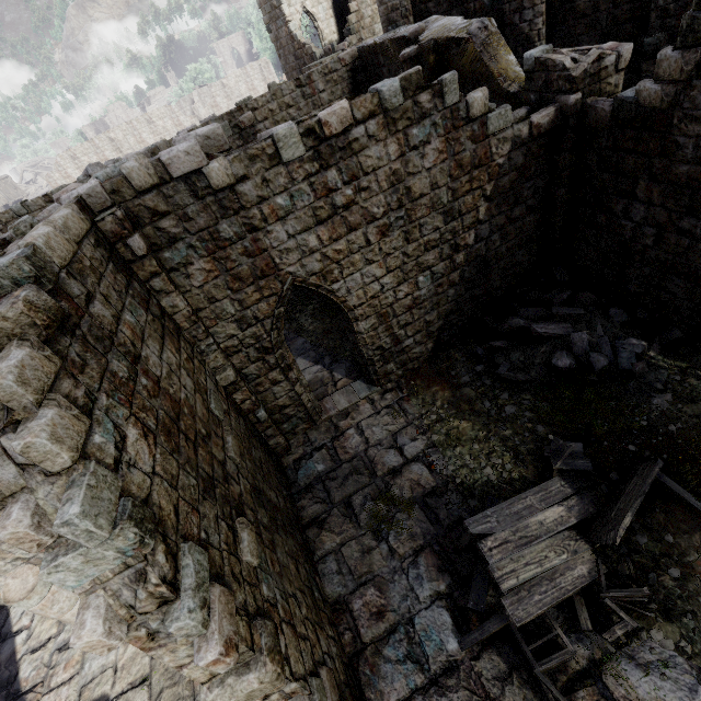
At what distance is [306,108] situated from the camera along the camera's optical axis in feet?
45.2

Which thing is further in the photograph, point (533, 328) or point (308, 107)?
point (308, 107)

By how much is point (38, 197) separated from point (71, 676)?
557 inches

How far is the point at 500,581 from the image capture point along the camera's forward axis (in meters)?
5.21

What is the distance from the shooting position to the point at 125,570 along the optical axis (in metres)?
2.93

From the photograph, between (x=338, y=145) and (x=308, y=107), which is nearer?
(x=338, y=145)

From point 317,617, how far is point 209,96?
2470 inches

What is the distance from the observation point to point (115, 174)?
568 centimetres

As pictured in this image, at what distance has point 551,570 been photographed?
543 centimetres

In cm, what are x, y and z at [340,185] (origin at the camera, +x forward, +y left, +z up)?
(652, 19, 307)

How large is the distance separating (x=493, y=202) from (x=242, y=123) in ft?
34.4

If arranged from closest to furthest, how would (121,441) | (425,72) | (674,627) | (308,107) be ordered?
(121,441) → (674,627) → (425,72) → (308,107)

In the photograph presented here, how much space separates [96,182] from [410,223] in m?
5.52

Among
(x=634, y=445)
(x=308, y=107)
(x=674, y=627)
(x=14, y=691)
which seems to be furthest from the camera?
(x=308, y=107)

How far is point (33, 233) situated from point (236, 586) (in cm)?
444

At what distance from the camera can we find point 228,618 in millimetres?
3449

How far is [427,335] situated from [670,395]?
202 inches

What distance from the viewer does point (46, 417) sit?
106 inches

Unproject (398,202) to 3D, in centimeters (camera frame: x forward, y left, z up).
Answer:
(705, -96, 299)

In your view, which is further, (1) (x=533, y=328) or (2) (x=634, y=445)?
(1) (x=533, y=328)

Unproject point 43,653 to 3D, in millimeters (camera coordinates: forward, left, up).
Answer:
(7793, 6831, -6734)

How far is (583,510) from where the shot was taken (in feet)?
20.1

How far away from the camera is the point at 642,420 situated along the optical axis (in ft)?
22.6
